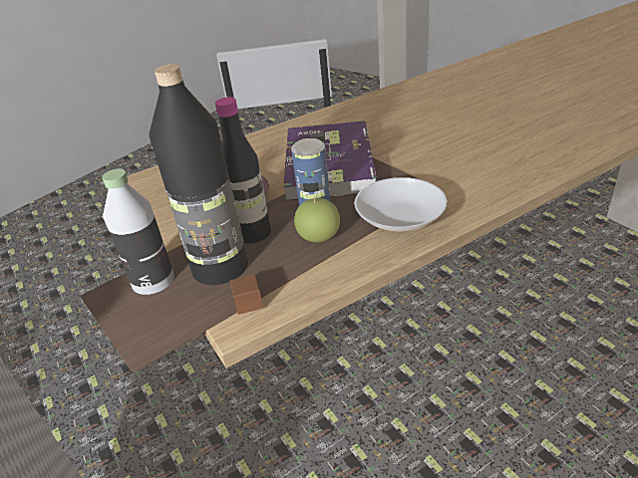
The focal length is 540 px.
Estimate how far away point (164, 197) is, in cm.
102.2
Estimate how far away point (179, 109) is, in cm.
65.5
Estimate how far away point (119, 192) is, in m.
0.713
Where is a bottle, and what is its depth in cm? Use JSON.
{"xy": [136, 235], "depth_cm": 73.5}
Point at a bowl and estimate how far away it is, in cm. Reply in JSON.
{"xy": [400, 203], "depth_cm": 91.6}
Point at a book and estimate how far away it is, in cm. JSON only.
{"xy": [340, 157], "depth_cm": 101.4}
